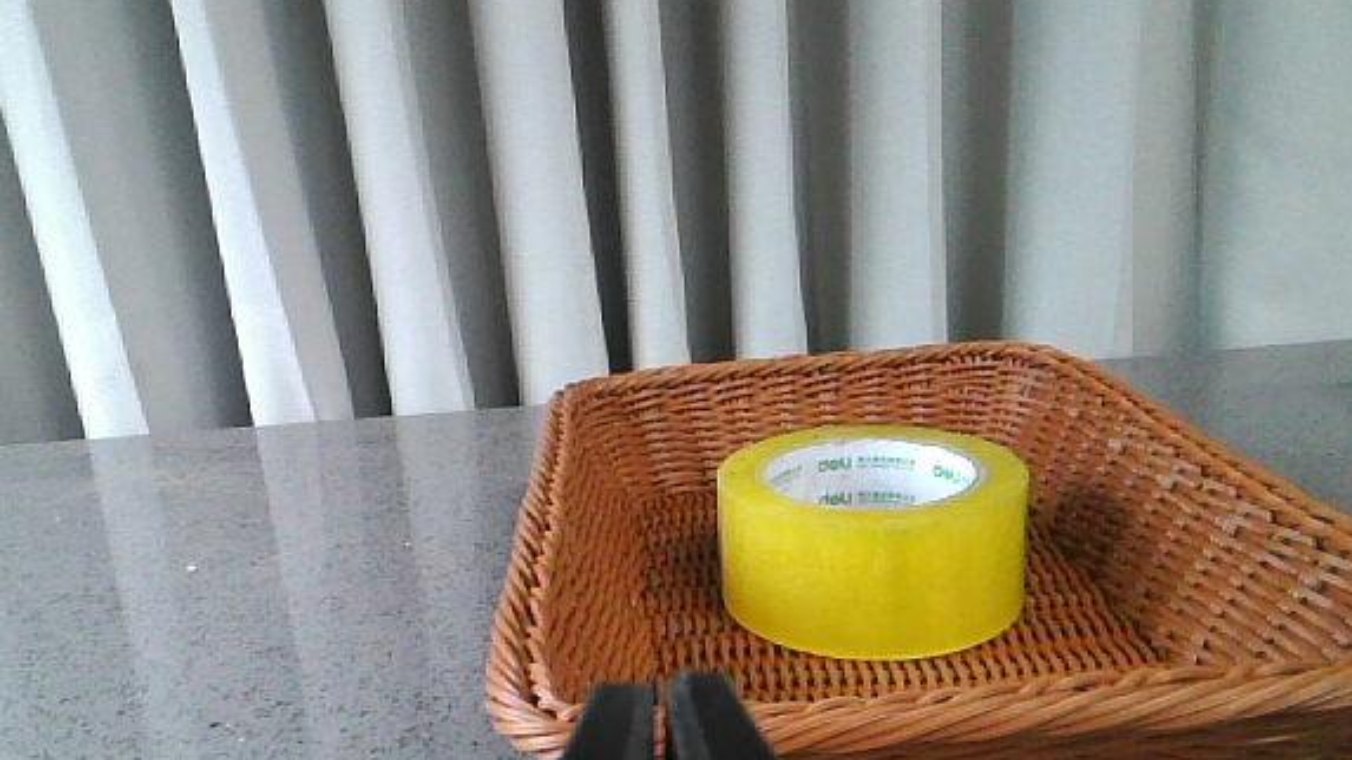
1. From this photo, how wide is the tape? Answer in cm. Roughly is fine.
Something like 11 cm.
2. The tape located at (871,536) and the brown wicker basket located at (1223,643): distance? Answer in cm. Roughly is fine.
They're about 11 cm apart.
